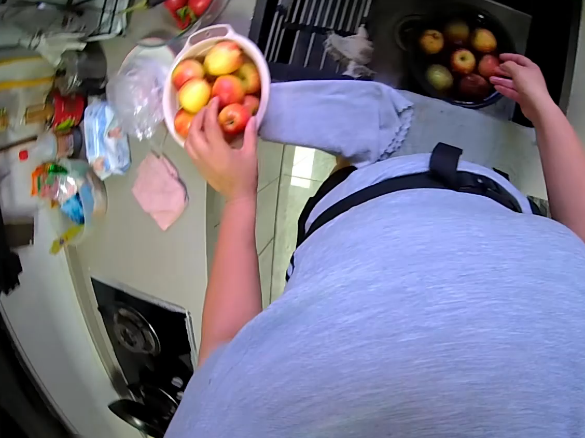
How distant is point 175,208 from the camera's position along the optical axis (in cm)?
73.3

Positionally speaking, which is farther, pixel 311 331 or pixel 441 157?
pixel 441 157

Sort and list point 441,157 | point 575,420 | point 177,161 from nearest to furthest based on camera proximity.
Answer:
point 575,420 < point 441,157 < point 177,161

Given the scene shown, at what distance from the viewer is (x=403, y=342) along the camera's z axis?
15.6 centimetres

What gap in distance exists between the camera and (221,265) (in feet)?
1.48

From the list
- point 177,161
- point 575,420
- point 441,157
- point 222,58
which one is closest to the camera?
point 575,420

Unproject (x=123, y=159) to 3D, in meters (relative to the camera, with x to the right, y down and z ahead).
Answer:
(-0.430, -0.142, 0.707)

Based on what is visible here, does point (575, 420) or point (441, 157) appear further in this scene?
point (441, 157)

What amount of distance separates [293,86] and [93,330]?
3.698 feet

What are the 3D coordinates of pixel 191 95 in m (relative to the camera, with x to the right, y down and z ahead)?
(-0.183, -0.210, 0.506)

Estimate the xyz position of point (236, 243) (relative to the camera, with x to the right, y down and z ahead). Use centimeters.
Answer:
(-8.3, 3.6, 45.9)

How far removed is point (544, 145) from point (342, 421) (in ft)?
1.38

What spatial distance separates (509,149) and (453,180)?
358mm

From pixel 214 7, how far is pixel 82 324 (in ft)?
3.75

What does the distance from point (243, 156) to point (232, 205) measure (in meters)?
0.07

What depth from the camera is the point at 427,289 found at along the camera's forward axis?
169 mm

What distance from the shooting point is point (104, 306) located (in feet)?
3.19

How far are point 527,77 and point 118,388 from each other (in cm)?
171.2

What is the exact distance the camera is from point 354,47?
530 millimetres

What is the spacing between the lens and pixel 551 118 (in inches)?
12.26

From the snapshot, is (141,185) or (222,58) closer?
(222,58)

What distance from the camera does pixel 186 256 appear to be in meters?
0.79

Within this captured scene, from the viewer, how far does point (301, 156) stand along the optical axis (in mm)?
2272
